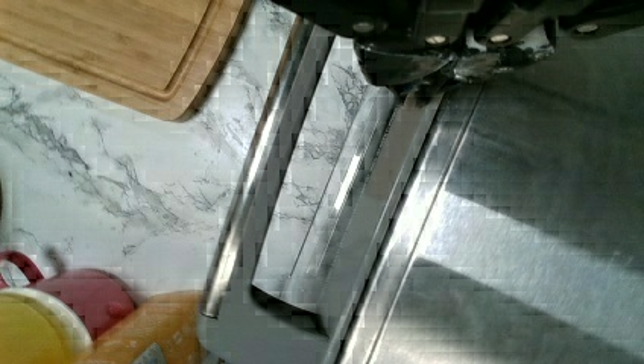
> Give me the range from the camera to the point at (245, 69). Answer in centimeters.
39.7 cm.
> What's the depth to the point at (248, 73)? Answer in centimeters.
39.7 cm.
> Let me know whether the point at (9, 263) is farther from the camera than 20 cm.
Yes.
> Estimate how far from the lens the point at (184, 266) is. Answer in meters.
0.412 m.
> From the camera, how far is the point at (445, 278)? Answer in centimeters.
18.6 cm.
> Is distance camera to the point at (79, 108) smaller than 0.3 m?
No.
